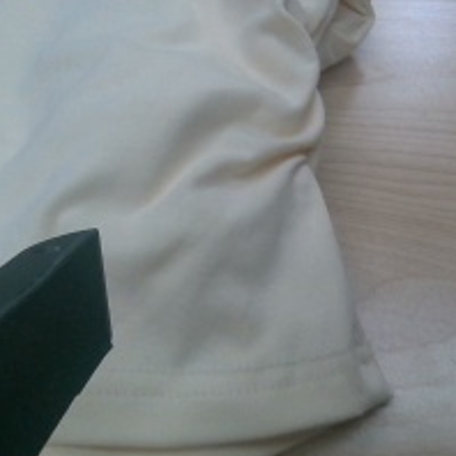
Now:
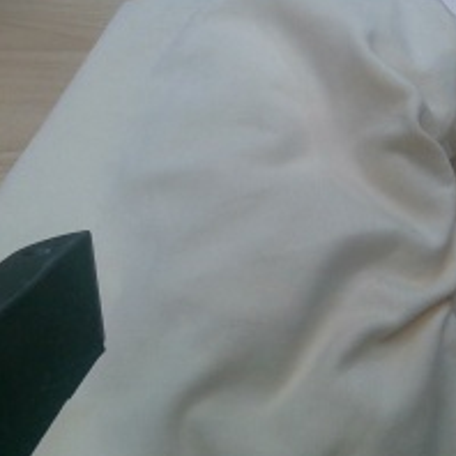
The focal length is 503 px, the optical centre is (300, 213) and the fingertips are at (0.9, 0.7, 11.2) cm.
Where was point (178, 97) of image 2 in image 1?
out of view
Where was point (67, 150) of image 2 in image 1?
out of view
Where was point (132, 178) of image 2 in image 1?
[44, 61]
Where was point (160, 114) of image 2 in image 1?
[74, 11]
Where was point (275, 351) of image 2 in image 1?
[143, 173]
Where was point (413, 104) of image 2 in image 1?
out of view
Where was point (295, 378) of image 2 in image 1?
[159, 197]
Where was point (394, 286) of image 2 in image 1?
[255, 136]
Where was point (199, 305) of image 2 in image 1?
[82, 136]
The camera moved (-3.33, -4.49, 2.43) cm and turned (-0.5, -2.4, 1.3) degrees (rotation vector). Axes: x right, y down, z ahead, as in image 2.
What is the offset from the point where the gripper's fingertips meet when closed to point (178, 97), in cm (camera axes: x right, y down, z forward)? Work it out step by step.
Match in image 1: out of view, so can't triangulate
Depth by eye ~ 17.6 cm
Right of the camera = (x - centre x) * depth / focal length = (178 - 300) * 17.6 / 503 = -4.3 cm
Down from the camera = (y - centre y) * depth / focal length = (97 - 213) * 17.6 / 503 = -4.1 cm
From the fingertips = (right, down, depth) - fingertips = (-4.3, -4.1, 17.6) - (0.9, 0.7, 11.2) = (-5.2, -4.8, 6.4) cm
Between the fingers? no
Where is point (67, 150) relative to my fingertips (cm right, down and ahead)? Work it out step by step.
Match in image 1: out of view, so can't triangulate
Depth by eye ~ 18.9 cm
Right of the camera = (x - centre x) * depth / focal length = (67 - 300) * 18.9 / 503 = -8.8 cm
Down from the camera = (y - centre y) * depth / focal length = (150 - 213) * 18.9 / 503 = -2.4 cm
From the fingertips = (right, down, depth) - fingertips = (-8.8, -2.4, 18.9) - (0.9, 0.7, 11.2) = (-9.7, -3.1, 7.7) cm
Between the fingers? no
